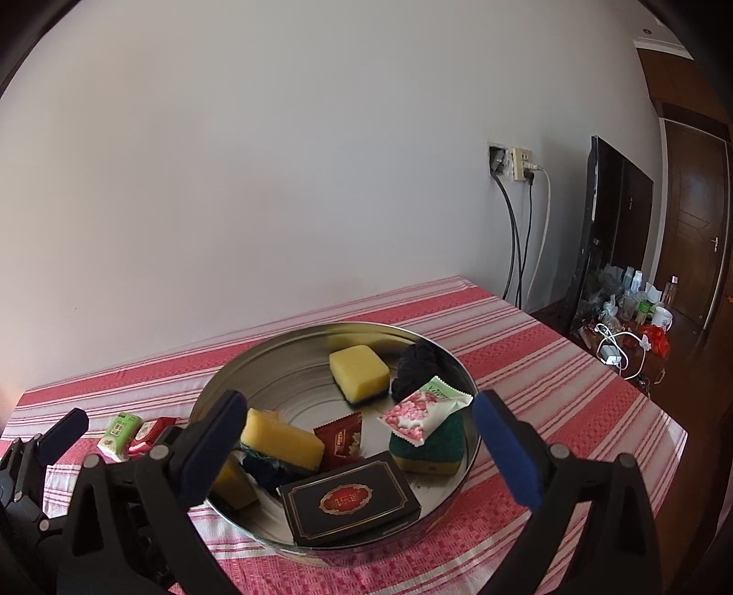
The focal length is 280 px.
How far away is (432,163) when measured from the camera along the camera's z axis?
481 millimetres

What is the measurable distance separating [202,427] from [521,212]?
78.4 centimetres

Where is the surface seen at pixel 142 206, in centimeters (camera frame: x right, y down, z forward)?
(-34.2, -16.6, 32.4)

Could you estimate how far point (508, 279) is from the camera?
68.4cm

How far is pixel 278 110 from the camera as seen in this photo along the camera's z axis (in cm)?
34.6

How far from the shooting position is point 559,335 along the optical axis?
378mm

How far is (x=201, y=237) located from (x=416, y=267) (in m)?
0.409

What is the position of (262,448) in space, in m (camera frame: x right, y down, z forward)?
(-0.073, 0.104, 0.187)

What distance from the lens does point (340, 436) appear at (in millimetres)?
232

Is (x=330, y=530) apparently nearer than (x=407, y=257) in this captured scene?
Yes

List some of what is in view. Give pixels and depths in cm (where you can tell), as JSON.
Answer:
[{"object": "round metal tin", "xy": [257, 366], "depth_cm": 31.7}, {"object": "black cloth", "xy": [417, 366], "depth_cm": 28.5}, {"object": "cluttered low stand", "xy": [632, 311]}, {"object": "black box", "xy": [351, 497], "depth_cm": 16.1}, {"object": "pink sweet packet", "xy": [422, 414], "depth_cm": 22.5}, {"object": "red candy", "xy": [341, 440], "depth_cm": 22.8}]

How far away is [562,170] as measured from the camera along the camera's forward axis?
2.054ft

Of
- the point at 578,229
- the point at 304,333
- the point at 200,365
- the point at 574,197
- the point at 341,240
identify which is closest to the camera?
the point at 304,333

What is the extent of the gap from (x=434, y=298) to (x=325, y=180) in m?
0.294

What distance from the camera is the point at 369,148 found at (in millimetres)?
427

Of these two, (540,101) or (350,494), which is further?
(540,101)

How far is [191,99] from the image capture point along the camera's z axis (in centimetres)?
28.1

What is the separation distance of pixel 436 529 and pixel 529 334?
0.334 meters
